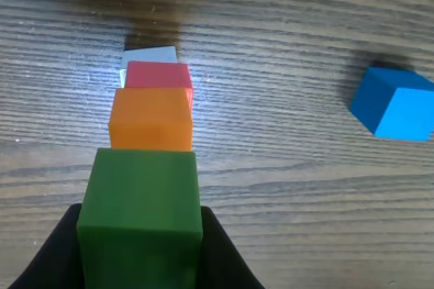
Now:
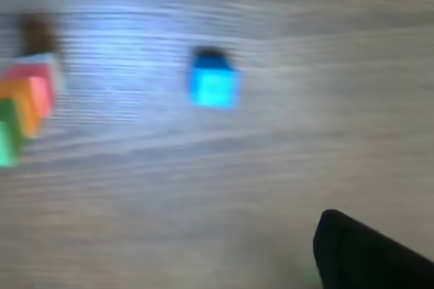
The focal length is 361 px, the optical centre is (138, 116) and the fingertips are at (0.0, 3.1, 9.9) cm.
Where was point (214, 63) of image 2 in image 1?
[414, 79]
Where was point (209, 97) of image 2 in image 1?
[403, 126]
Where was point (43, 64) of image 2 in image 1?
[176, 62]
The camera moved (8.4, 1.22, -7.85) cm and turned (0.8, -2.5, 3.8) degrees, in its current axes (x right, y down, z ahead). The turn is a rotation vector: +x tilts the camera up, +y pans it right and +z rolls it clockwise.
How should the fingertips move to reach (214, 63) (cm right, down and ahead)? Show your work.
In image 1: (414, 79)
Lens distortion: small
Corrected for the turn = (414, 79) rotated by (-0.8, 2.5, -3.8) degrees = (436, 64)
Disparity in x = 436 - 214 = 222 px
Pixels from centre = 436 - 138 = 298 px
Depth = (focal length · move right - pixels from centre · move ahead) / disparity = (361 · 8.4 - 298 · (-7.85)) / 222 = (3032.4 - (-2339.3)) / 222 = 5371.7 / 222 = 24.2 cm
Right of the camera = (x - centre x) · depth / focal length = (214 - 138) · 24.2 / 361 = 5.1 cm
Down from the camera = (y - centre y) · depth / focal length = (63 - 116) · 24.2 / 361 = -3.6 cm
Offset = (right, down, depth) - fingertips = (5.1, -3.6, 24.2) - (0.0, 3.1, 9.9) = (5.1, -6.7, 14.3) cm
If I closed now, would that point be between the fingertips? no
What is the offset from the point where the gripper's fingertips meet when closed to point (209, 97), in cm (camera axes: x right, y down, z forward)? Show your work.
In image 1: (403, 126)
Lens distortion: small
Corrected for the turn = (403, 126) rotated by (-0.8, 2.5, -3.8) degrees = (428, 113)
Disparity in x = 428 - 209 = 219 px
Pixels from centre = 428 - 138 = 290 px
Depth = (focal length · move right - pixels from centre · move ahead) / disparity = (361 · 8.4 - 290 · (-7.85)) / 219 = (3032.4 - (-2276.5)) / 219 = 5308.9 / 219 = 24.2 cm
Right of the camera = (x - centre x) · depth / focal length = (209 - 138) · 24.2 / 361 = 4.8 cm
Down from the camera = (y - centre y) · depth / focal length = (97 - 116) · 24.2 / 361 = -1.3 cm
Offset = (right, down, depth) - fingertips = (4.8, -1.3, 24.2) - (0.0, 3.1, 9.9) = (4.8, -4.4, 14.3) cm
If I closed now, would that point be between the fingertips? no
